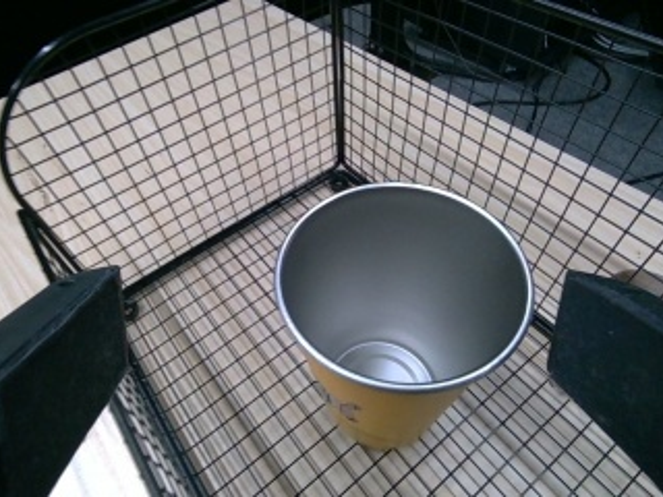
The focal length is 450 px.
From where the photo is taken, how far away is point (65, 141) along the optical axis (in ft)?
1.314

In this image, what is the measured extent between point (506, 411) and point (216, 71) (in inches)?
15.88

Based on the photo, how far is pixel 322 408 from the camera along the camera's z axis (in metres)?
0.245

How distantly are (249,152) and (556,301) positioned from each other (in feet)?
0.828

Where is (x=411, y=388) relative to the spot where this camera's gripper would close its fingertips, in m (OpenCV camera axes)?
(0.024, 0.033, 0.017)

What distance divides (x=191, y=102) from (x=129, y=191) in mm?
124

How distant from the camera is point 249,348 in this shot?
0.267 metres

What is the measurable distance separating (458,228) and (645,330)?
0.113 m

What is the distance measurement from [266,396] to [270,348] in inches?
1.14

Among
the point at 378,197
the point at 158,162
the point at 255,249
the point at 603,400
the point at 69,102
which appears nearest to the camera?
the point at 603,400

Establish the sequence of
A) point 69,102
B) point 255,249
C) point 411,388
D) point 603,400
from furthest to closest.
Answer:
1. point 69,102
2. point 255,249
3. point 411,388
4. point 603,400

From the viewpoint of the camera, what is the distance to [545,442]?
0.766 feet

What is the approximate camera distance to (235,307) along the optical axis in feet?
0.933

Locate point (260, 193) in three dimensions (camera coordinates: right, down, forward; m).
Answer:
(-0.056, -0.043, 0.346)

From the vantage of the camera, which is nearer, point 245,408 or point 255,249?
point 245,408

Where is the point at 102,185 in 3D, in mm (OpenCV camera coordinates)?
(-192, -53, 362)

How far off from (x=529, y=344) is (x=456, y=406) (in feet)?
0.194

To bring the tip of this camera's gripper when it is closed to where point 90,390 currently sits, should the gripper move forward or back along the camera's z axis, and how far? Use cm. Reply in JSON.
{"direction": "back", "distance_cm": 4.0}

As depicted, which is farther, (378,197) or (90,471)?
(90,471)

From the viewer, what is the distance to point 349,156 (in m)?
0.368

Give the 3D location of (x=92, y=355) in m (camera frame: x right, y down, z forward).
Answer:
(-0.041, 0.018, 0.074)

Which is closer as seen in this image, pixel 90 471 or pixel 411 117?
pixel 90 471

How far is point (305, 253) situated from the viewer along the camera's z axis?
179 mm

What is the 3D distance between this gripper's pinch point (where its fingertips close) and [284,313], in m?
0.038

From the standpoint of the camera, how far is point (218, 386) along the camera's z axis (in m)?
0.253

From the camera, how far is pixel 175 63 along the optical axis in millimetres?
474

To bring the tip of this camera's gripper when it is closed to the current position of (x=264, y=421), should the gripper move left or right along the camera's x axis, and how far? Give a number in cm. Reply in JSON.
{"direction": "left", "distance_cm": 3.5}
